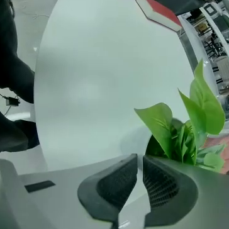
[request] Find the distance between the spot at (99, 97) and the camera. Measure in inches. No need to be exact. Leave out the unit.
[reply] 8
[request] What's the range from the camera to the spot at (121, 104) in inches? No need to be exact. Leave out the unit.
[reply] 8
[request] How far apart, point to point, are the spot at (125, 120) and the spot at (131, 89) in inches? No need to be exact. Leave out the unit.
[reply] 3
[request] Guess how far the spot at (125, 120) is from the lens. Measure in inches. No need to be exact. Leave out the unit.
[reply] 8
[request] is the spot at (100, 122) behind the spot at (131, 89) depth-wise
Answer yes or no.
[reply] No.
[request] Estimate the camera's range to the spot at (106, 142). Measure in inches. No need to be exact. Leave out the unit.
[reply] 7
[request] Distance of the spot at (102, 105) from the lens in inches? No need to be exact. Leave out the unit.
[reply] 8
